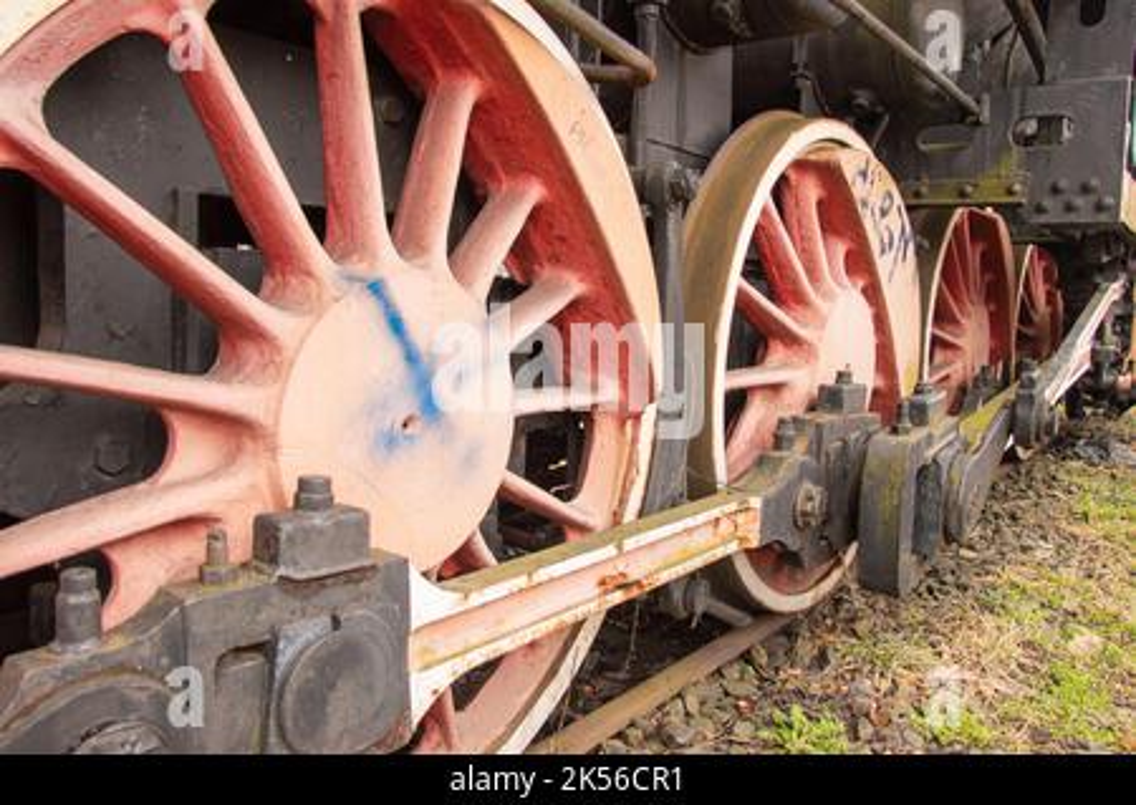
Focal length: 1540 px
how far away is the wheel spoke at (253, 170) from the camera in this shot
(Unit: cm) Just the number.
220
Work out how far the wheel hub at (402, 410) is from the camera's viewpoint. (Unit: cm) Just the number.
235
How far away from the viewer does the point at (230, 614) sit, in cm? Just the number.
205
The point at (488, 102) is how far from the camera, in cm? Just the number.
262
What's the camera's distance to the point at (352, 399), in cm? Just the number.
227
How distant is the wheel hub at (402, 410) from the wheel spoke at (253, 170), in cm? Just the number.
42
